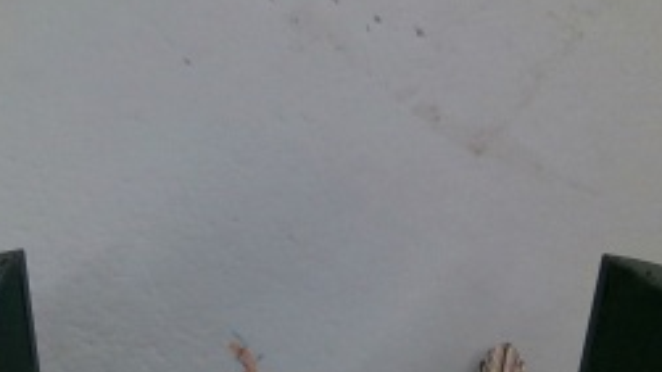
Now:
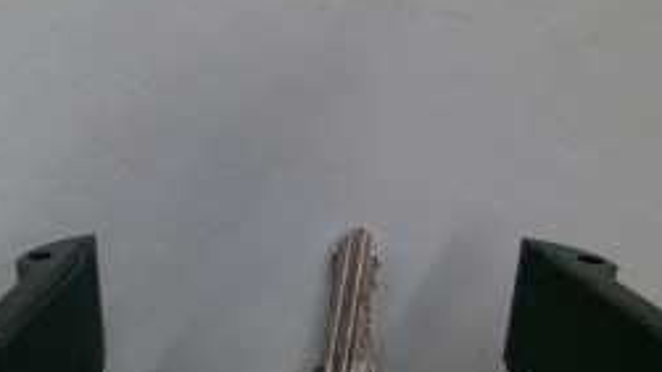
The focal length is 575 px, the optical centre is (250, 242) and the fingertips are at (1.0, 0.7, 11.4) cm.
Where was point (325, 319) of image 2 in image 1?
out of view
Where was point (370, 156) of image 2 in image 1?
[512, 287]
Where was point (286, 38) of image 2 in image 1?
[447, 183]
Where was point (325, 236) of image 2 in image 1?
[471, 346]
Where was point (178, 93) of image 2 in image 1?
[357, 211]
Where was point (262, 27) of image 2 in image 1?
[428, 172]
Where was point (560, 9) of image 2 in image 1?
out of view
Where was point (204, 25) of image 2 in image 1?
[382, 163]
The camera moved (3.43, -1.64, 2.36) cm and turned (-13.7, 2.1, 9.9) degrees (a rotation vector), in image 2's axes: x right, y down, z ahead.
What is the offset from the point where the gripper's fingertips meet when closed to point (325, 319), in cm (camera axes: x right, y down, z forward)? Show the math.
Match in image 1: out of view, so can't triangulate
Depth by eye ≈ 11.6 cm
Right of the camera = (x − centre x) × depth / focal length = (325 − 250) × 11.6 / 575 = 1.5 cm
Down from the camera = (y − centre y) × depth / focal length = (319 − 242) × 11.6 / 575 = 1.6 cm
Offset = (right, down, depth) − fingertips = (1.5, 1.6, 11.6) − (1.0, 0.7, 11.4) = (0.5, 0.9, 0.2) cm
Between the fingers? yes
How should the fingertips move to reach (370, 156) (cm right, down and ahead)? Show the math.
Match in image 1: (512, 287)
Lens distortion: small
Without the rotation = (512, 287) rotated by (13.7, -2.1, -9.9) degrees = (484, 105)
Shift in x = 484 − 370 = 114 px
Pixels from centre = 484 − 250 = 234 px
Depth = (focal length × move right − pixels from centre × move ahead) / shift = (575 × 3.43 − 234 × 2.36) / 114 = (1972.25 − 552.24) / 114 = 1420.01 / 114 = 12.5 cm
Right of the camera = (x − centre x) × depth / focal length = (370 − 250) × 12.5 / 575 = 2.6 cm
Down from the camera = (y − centre y) × depth / focal length = (156 − 242) × 12.5 / 575 = -1.9 cm
Offset = (right, down, depth) − fingertips = (2.6, -1.9, 12.5) − (1.0, 0.7, 11.4) = (1.6, -2.6, 1.1) cm
Between the fingers? no
